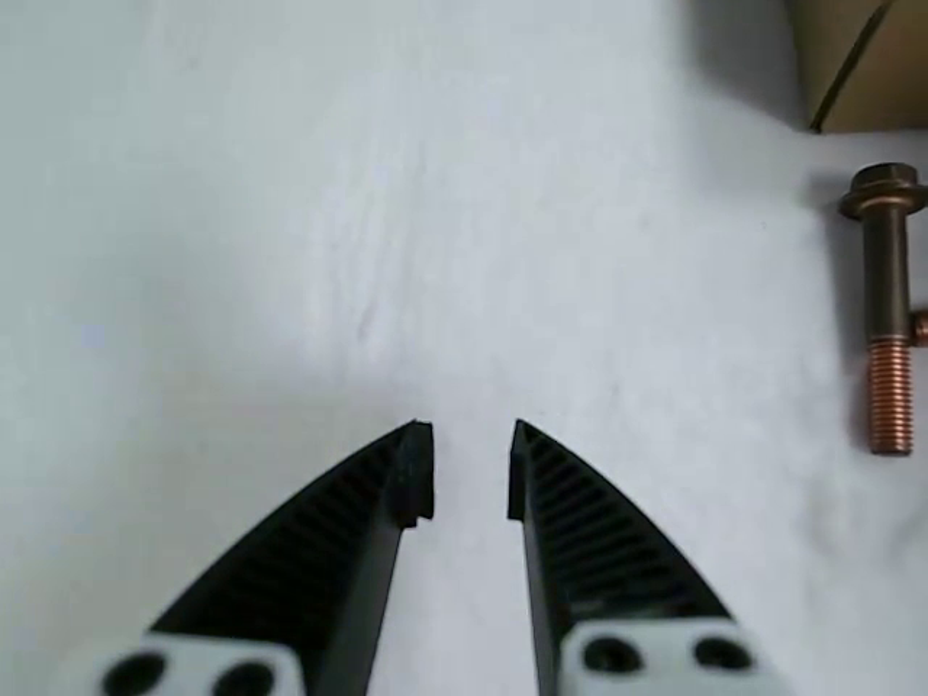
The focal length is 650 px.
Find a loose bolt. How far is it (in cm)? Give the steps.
Pixel: (888, 321)
Edges: (883, 164), (883, 454)
Span in the image = 454 - 164 = 290 px
Physical span ≈ 7.7 cm
Distance from the camera = focal length · physical span / span in the image = 650 · 7.7 / 290 = 17.3 cm
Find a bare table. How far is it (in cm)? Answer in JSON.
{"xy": [290, 216], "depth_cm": 22.0}
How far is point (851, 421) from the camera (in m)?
0.173
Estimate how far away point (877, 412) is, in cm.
16.8
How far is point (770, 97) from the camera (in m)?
0.208
